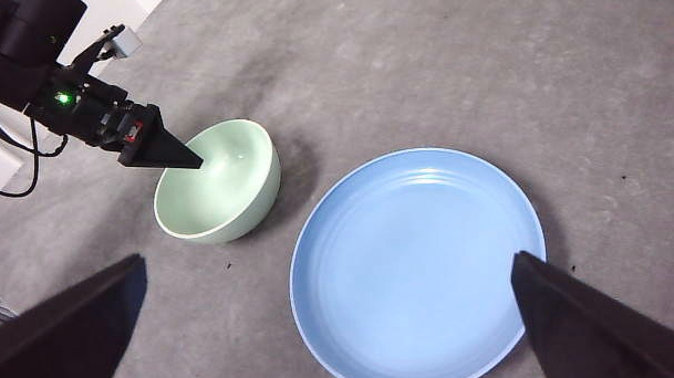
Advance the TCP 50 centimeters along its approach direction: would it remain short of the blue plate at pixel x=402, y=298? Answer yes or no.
No.
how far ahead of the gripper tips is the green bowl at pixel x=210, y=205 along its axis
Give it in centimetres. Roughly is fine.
38 centimeters.
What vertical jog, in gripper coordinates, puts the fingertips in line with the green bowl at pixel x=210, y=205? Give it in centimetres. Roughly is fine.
Down 18 centimeters.
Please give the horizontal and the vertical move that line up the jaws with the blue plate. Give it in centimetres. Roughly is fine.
Right 6 centimeters; down 18 centimeters.
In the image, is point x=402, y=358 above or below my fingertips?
Below.
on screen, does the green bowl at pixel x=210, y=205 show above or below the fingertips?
Above.
